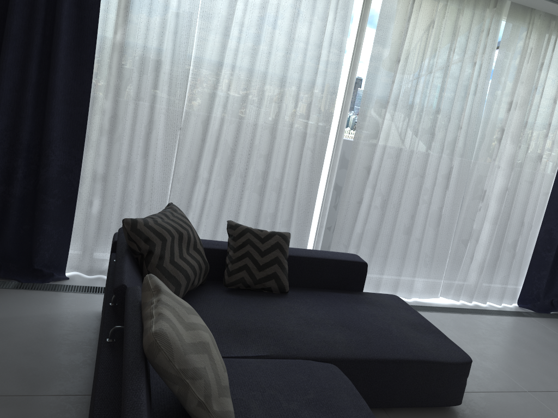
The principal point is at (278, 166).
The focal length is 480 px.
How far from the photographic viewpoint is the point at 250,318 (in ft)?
7.93

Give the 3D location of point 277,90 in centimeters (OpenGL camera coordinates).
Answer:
(-1, 55, -347)

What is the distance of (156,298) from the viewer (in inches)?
66.2

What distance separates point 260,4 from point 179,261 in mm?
1873

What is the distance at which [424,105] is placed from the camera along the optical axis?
3808 mm

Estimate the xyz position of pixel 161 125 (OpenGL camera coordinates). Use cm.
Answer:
(-81, 28, -332)

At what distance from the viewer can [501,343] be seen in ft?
11.7

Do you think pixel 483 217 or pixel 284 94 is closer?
pixel 284 94

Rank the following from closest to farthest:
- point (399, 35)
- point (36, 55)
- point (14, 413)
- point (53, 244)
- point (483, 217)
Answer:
point (14, 413), point (36, 55), point (53, 244), point (399, 35), point (483, 217)

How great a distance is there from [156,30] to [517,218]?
3.42 meters

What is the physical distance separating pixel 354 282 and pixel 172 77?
184 cm

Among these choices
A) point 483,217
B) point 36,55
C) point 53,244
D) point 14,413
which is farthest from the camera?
point 483,217

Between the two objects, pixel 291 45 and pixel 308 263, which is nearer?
pixel 308 263

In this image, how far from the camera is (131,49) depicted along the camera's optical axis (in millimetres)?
3174

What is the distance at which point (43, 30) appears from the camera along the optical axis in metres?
2.96

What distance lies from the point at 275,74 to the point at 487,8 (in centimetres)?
177

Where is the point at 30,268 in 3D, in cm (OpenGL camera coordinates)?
(-164, -67, -318)

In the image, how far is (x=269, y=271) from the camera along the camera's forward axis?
9.20 ft

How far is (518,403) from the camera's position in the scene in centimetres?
276

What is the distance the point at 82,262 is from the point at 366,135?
2.27 meters

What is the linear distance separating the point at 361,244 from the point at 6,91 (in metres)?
2.71

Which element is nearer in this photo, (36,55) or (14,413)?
(14,413)

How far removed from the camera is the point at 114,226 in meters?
3.34
